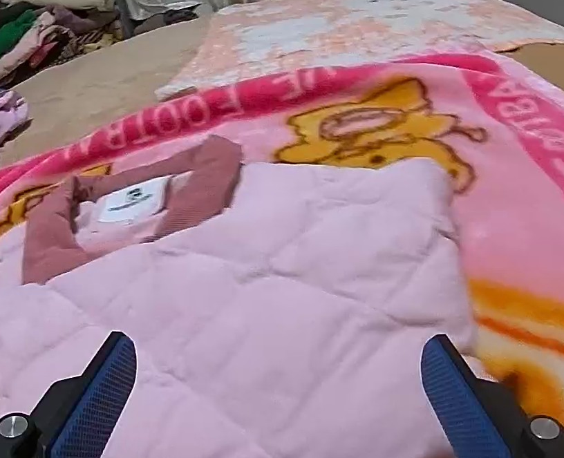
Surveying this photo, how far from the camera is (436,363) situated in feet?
0.350

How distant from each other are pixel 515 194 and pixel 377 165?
5.21 inches

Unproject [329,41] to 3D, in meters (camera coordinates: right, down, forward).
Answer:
(0.091, -0.359, 0.753)

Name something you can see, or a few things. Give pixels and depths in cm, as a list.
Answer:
- pale pink quilted jacket [282, 273]: 22.9 cm

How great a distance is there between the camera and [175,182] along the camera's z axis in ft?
1.305

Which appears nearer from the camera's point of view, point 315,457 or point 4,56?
point 315,457

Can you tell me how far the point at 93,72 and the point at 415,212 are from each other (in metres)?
1.244

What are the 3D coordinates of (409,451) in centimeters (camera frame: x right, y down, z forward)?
(5.2, 9.1, 15.1)

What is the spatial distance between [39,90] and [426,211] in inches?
57.43

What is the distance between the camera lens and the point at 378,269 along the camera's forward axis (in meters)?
0.214

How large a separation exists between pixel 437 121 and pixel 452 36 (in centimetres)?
33.7

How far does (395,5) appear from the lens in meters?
0.903

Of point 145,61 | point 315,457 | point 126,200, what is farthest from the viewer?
point 145,61

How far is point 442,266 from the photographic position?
0.682 ft

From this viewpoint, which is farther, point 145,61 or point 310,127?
point 145,61

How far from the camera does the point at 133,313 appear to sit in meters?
0.231

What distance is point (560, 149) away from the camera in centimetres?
32.3

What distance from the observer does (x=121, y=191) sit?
16.60 inches
